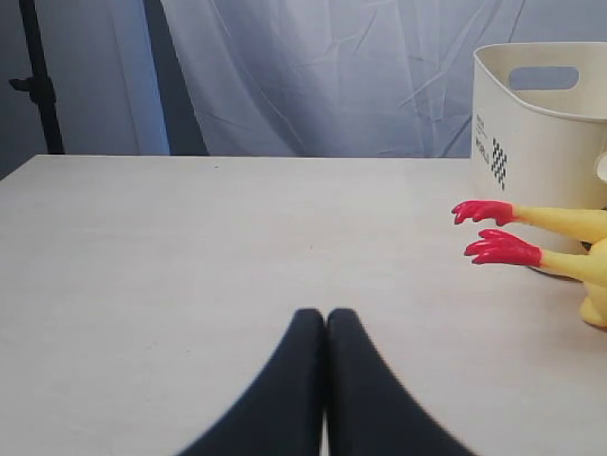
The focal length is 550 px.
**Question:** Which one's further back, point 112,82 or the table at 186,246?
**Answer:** Point 112,82.

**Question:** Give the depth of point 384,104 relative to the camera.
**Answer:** Approx. 82.8 cm.

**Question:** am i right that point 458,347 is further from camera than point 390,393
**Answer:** Yes.

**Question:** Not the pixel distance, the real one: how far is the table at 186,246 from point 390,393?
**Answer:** Approx. 46.1 cm.

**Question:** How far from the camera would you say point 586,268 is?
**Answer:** Approx. 34.8 cm.

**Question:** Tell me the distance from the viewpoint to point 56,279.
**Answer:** Approx. 49.1 cm.

